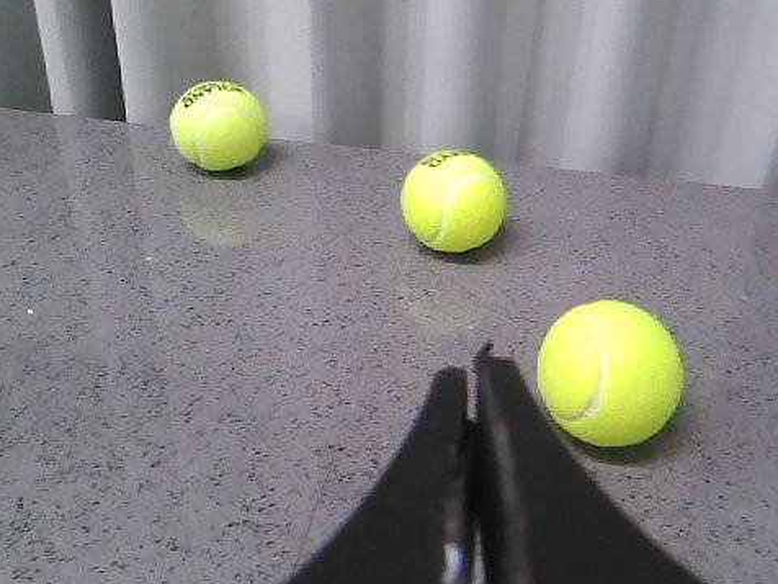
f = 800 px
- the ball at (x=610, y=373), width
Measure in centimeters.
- Approximately 6.6 centimeters.
